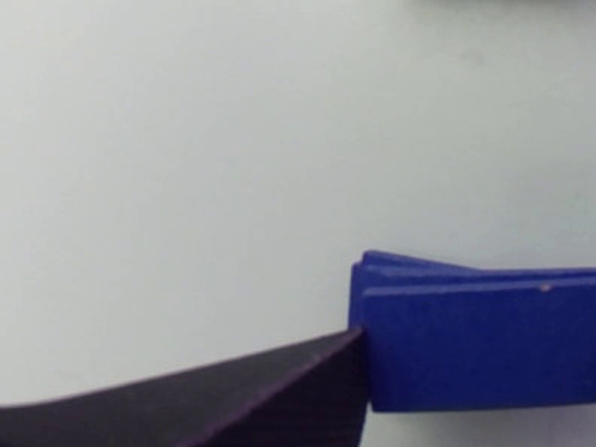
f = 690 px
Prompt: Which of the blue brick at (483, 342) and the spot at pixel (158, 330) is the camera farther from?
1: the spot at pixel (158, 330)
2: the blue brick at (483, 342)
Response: 1

